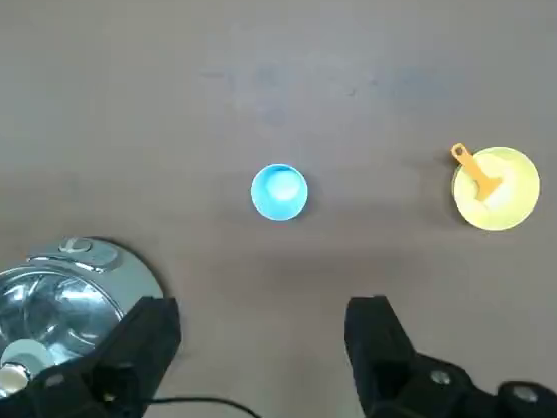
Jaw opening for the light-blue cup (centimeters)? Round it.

8 cm

